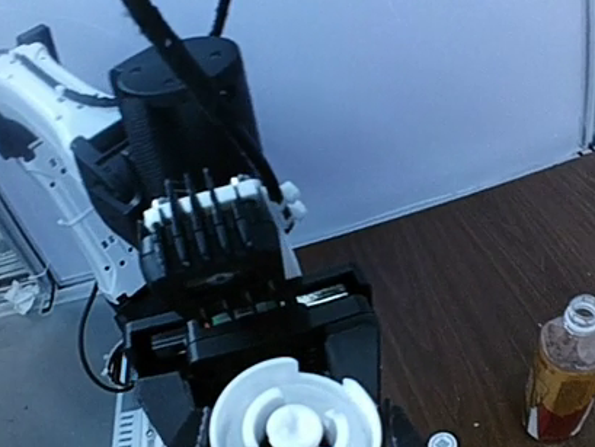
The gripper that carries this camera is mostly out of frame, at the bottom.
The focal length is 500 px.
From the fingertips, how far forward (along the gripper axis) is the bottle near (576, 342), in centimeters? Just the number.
18.6
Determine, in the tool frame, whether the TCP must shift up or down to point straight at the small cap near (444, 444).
down
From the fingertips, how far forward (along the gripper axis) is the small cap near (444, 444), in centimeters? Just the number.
21.8
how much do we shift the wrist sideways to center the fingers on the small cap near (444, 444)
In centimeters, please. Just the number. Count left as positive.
-15.8
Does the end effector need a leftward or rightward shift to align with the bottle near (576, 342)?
right
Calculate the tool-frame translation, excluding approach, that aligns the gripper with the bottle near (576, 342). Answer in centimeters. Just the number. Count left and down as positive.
-23.1, 17.3
